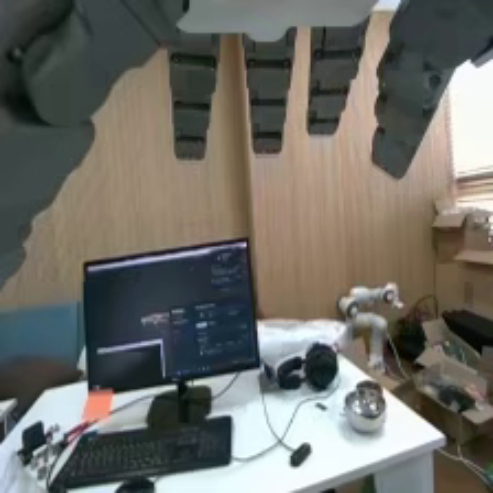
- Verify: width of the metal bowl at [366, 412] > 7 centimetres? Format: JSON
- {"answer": true}
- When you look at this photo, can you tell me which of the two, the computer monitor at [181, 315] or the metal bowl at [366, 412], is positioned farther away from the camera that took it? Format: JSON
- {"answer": "computer monitor"}
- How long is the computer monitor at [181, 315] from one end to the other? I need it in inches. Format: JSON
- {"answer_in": 20.9}
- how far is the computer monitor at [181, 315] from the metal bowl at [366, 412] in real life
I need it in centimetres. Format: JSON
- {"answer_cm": 58.2}
